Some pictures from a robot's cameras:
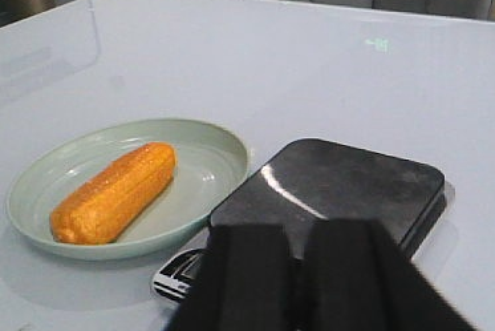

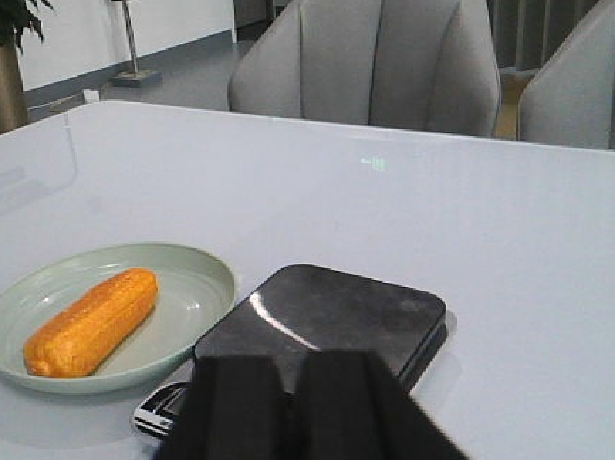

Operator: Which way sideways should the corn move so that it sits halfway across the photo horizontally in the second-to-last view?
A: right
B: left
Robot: A: right
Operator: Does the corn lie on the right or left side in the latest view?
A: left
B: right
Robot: A: left
